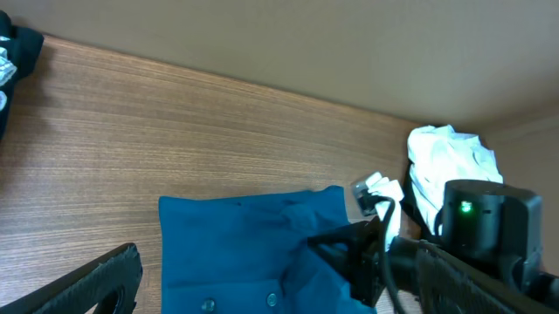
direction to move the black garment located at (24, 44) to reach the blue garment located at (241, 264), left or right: right
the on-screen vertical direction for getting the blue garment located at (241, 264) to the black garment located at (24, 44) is up
